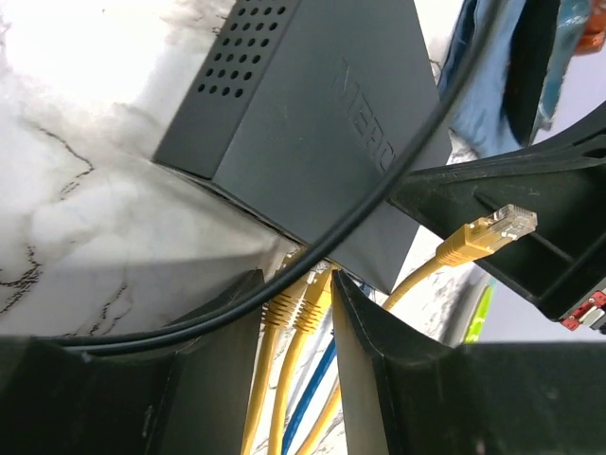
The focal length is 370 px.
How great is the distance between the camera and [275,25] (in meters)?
0.09

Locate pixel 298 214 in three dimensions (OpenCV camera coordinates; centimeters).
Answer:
(-0.2, -0.5, 11.8)

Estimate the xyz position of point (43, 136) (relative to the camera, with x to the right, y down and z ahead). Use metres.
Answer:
(-0.057, -0.021, 0.079)

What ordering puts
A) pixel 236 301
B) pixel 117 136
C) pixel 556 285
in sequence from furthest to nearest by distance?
pixel 556 285 > pixel 236 301 > pixel 117 136

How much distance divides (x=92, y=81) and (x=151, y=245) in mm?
46

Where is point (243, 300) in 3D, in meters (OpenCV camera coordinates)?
(-0.020, 0.022, 0.121)

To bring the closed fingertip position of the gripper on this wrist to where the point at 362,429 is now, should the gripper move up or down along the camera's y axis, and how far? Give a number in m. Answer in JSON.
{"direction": "down", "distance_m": 0.017}

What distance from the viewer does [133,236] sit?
4.08 inches

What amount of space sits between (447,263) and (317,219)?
0.232 feet

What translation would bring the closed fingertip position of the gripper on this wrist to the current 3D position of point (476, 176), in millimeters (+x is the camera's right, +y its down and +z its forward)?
(78, -42, 6)

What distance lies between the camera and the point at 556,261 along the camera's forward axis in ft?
0.52

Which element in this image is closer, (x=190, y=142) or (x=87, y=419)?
(x=87, y=419)

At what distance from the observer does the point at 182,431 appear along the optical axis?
0.07 metres

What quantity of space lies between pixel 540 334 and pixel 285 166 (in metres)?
0.74

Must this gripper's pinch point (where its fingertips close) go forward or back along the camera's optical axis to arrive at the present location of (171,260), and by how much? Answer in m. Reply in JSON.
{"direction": "back", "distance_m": 0.033}

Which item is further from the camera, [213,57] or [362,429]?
[213,57]

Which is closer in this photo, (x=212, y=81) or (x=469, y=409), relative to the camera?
(x=469, y=409)

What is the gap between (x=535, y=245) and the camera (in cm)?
16.2

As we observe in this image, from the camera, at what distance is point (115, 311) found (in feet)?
0.35

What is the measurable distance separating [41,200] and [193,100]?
0.144 feet

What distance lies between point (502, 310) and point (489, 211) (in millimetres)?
638

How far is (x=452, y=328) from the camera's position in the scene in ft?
1.84

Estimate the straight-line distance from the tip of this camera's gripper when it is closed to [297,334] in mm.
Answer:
30

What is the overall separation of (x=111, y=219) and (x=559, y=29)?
530 millimetres

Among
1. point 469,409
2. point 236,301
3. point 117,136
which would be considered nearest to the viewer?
point 469,409

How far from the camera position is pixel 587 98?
63.1 cm

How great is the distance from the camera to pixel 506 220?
0.430 ft
